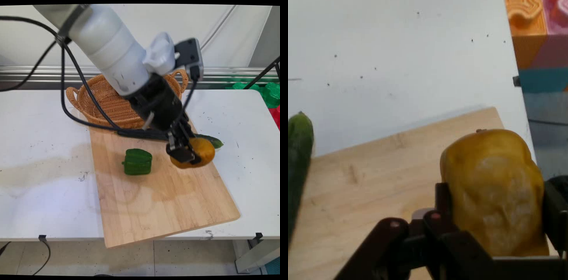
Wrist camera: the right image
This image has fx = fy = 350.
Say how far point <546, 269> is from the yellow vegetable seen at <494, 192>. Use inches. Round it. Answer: 2 inches
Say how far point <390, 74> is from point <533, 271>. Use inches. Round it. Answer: 15 inches
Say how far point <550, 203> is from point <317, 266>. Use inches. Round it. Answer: 12 inches
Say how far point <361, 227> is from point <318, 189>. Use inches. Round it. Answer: 3 inches
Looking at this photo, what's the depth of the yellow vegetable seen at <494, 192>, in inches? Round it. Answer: 6 inches
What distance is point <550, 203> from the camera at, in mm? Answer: 157 millimetres
